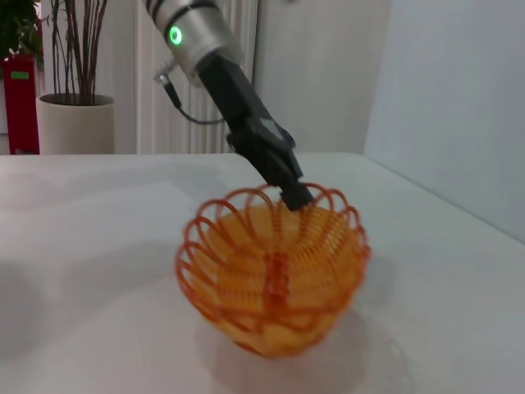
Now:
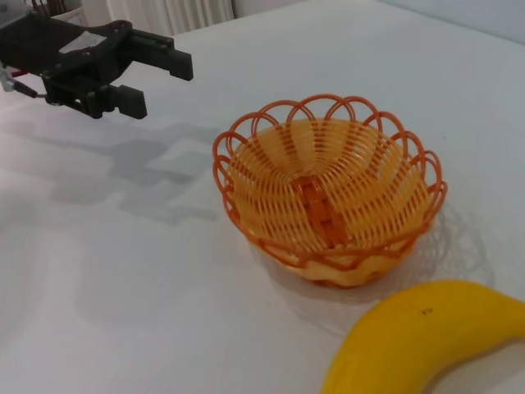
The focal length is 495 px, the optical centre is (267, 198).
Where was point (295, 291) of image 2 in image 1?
out of view
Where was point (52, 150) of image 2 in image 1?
[72, 228]
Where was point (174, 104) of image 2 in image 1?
[193, 212]
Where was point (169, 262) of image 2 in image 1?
[167, 359]
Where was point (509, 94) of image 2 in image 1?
[498, 276]
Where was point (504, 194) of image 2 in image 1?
[488, 365]
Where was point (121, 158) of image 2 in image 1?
[136, 250]
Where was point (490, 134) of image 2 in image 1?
[479, 307]
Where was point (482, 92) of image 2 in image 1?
[473, 268]
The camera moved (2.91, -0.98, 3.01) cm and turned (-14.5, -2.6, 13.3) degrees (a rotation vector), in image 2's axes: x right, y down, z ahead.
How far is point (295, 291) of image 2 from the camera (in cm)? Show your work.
Same point in image 1: out of view, so can't triangulate
Estimated depth: about 28.9 cm
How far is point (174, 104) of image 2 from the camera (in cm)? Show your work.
Same point in image 1: (193, 212)
Lens distortion: small
Corrected for the turn = (193, 212) rotated by (14.5, 2.6, -13.3) degrees = (205, 101)
Shift in x = 205 - 174 = 31 px
Pixels from centre = 205 - 267 = -62 px
Depth = (focal length * move right - pixels from centre * move ahead) / shift = (495 * 2.91 - (-62) * 3.01) / 31 = (1440.45 - (-186.62)) / 31 = 1627.07 / 31 = 52.5 cm
